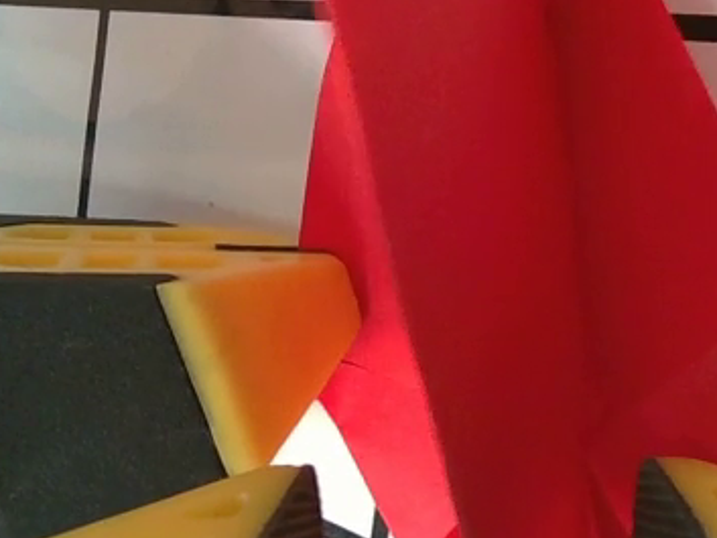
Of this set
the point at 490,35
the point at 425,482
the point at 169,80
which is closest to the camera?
the point at 490,35

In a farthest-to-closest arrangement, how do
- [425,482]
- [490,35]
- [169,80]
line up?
[169,80] > [425,482] > [490,35]

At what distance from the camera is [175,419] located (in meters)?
0.12

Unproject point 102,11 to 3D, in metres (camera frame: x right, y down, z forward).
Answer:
(-0.062, -0.063, 0.199)

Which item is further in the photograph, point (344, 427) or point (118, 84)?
point (118, 84)

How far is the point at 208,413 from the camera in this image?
0.12 metres

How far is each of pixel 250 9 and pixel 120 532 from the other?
120 millimetres

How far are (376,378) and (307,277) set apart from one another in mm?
25

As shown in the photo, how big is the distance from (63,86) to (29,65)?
0.02 m

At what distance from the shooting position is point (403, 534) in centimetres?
15.0

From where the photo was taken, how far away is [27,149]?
0.22 m

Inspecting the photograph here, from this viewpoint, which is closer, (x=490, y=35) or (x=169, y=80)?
(x=490, y=35)

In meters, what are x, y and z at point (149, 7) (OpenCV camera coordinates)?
(-0.048, -0.061, 0.189)

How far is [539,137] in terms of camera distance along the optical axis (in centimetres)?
11.3

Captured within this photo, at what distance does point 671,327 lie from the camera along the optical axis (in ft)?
0.38

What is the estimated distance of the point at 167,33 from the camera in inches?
7.29

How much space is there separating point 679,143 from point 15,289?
0.10 m

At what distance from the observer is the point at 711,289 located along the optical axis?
0.364ft

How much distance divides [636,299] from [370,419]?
0.188ft

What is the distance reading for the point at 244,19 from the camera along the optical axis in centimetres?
17.0

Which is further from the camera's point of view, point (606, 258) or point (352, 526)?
point (352, 526)

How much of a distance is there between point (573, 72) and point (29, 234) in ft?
0.33

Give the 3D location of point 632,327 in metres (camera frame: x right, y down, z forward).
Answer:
(0.042, 0.009, 0.119)
